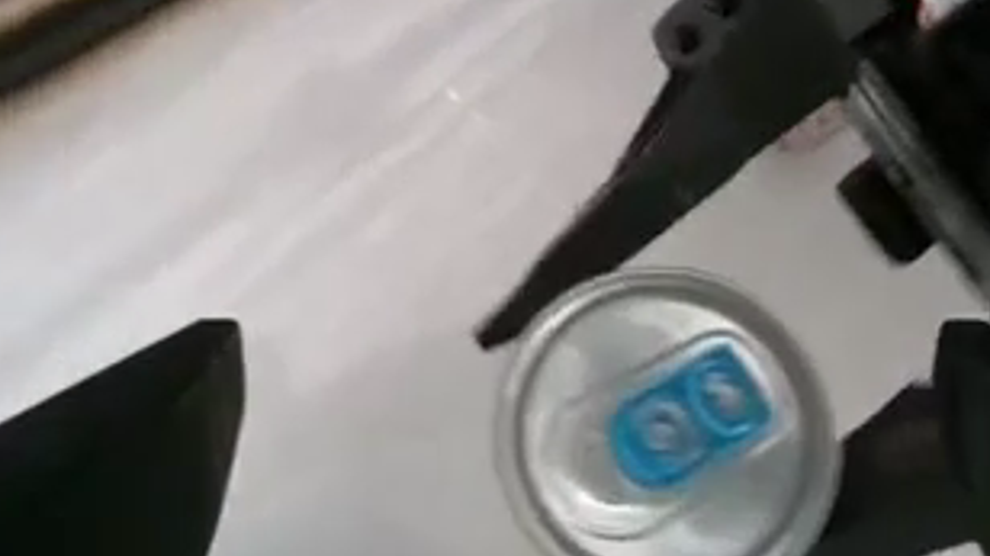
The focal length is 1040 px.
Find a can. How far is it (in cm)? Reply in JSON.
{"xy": [663, 416], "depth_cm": 15.8}
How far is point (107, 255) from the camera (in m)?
0.37
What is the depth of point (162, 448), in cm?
8.7
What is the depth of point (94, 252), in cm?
37.2
